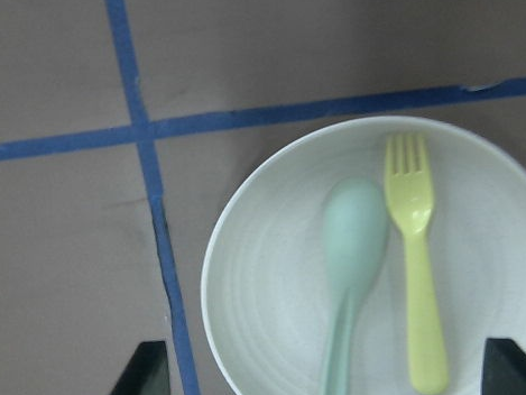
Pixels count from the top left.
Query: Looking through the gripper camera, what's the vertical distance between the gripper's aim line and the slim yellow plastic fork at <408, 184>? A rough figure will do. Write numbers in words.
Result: Three centimetres up
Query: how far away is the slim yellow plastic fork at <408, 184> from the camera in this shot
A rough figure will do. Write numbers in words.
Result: Twenty-eight centimetres
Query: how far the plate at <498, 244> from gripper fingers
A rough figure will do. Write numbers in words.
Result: Nineteen centimetres
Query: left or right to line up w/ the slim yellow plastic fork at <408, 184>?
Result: Right
